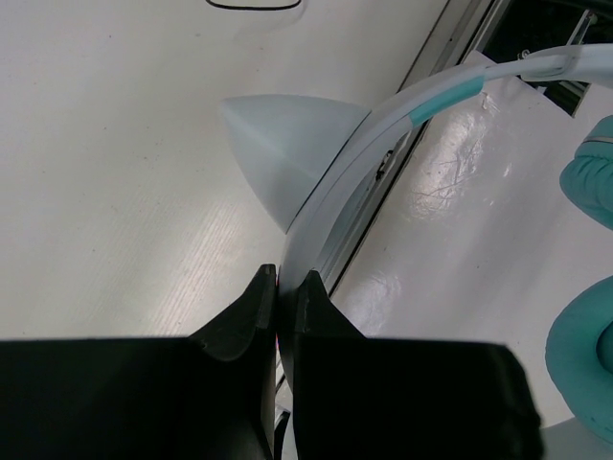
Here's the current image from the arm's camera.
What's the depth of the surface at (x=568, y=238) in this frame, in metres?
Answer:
~0.392 metres
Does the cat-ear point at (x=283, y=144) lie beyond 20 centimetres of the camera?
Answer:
Nope
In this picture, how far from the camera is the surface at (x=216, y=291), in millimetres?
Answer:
~371 millimetres
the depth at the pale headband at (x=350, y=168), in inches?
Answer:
~4.4 inches
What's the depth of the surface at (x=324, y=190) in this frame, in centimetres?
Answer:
~11.5 centimetres
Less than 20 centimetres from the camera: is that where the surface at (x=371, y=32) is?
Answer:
Nope
